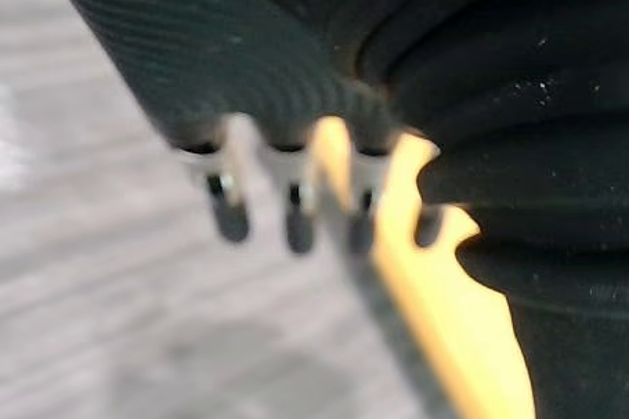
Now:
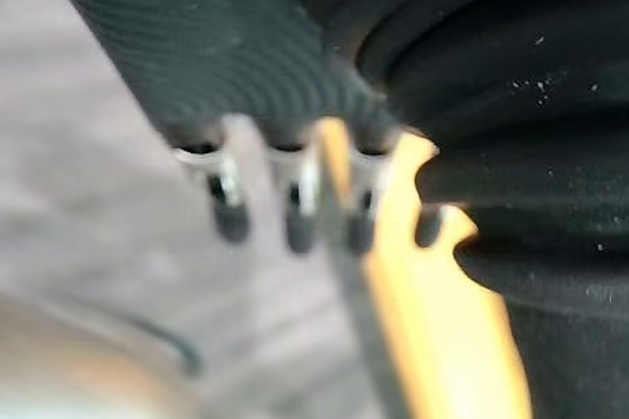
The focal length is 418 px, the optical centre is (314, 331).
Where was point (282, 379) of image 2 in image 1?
out of view
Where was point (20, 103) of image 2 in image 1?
[115, 283]
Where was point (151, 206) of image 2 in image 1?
[226, 352]
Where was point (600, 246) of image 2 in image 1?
on the gripper
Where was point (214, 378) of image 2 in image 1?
out of view
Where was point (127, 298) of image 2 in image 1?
out of view
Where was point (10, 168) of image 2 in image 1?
[106, 337]
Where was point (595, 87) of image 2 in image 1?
on the gripper
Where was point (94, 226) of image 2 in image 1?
[176, 377]
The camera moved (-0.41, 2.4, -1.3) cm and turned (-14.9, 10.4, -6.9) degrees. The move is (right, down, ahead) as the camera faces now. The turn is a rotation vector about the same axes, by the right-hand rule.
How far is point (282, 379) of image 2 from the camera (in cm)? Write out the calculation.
Same point in image 1: out of view, so can't triangulate
Depth by eye ≈ 65.0 cm
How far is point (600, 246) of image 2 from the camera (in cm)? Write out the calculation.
Same point in image 1: it moves with the camera, so can't triangulate
Depth by eye ≈ 5.4 cm
